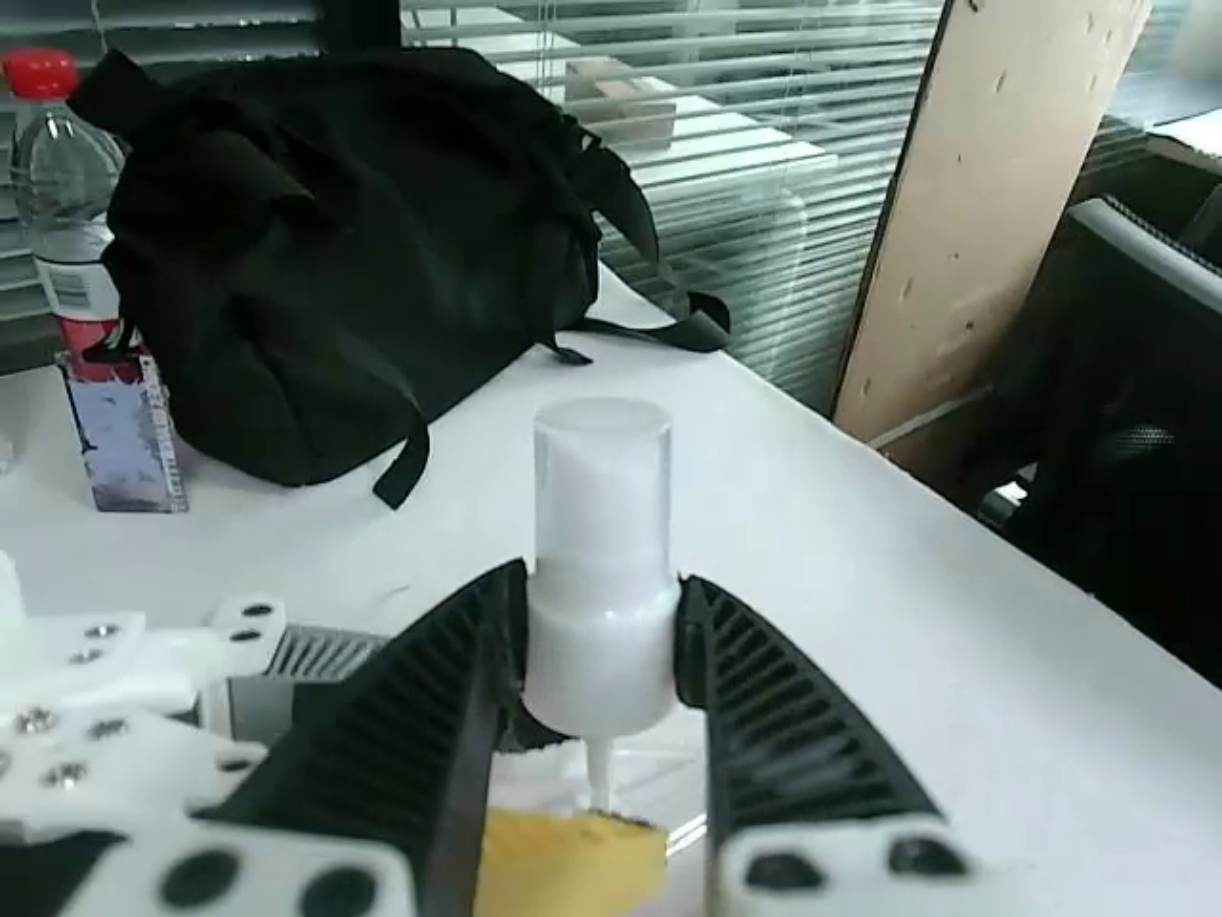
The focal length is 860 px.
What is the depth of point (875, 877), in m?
0.073
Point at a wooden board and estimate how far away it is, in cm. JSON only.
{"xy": [1024, 75], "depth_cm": 117.9}
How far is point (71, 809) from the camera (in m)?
0.110
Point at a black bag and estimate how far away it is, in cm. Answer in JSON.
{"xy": [350, 237], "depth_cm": 54.4}
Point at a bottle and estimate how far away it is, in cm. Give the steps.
Pixel: (65, 163)
Opposite edges: (56, 49), (83, 350)
Span in the image = sqrt((83 - 56)**2 + (350 - 49)**2) = 302 px
Physical span ~ 15.2 cm
Distance from the camera = focal length * physical span / span in the image = 860 * 15.2 / 302 = 43.3 cm
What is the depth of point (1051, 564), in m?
0.690
